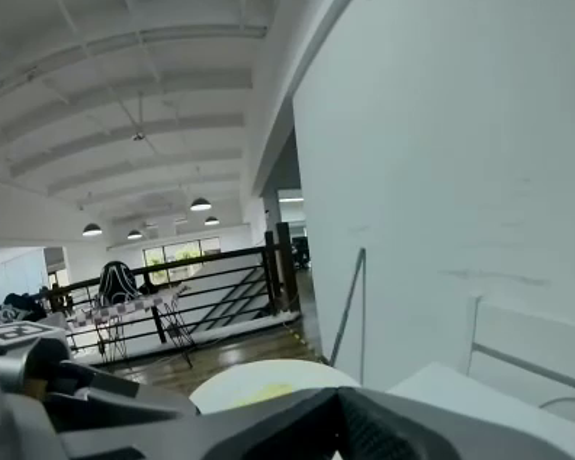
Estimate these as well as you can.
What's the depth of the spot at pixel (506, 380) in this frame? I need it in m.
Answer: The depth is 0.223 m.
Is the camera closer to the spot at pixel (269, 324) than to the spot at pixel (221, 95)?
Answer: yes
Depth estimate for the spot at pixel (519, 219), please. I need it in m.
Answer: 0.263 m or so.
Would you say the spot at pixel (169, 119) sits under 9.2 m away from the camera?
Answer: yes
